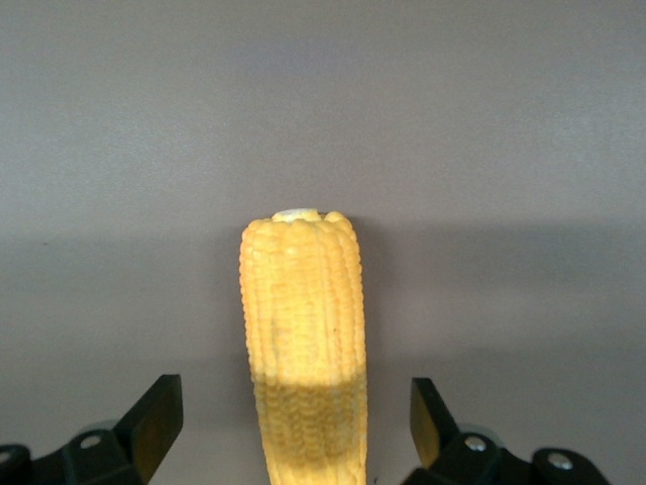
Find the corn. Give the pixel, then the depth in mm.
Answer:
(304, 345), 151 mm

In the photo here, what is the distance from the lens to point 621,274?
18.3 centimetres

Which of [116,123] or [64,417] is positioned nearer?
[116,123]

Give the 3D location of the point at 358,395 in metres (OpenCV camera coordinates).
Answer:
(0.014, 0.064, 0.164)

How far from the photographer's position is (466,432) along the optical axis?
4.30 inches

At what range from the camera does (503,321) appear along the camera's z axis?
189mm

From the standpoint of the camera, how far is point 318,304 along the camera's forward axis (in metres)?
0.149

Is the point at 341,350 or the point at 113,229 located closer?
the point at 341,350

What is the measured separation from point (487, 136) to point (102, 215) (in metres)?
0.191

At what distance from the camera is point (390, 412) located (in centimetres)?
20.0

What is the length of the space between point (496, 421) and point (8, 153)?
28.2cm

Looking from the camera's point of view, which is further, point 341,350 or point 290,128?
point 290,128

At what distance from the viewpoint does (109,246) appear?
0.651 feet

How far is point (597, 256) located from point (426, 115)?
0.342 ft

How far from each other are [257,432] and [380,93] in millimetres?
182

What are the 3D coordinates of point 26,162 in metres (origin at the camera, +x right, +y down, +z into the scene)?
(-0.151, -0.041, 0.196)

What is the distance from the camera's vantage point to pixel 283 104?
18.4 centimetres

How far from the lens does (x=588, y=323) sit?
0.187 m
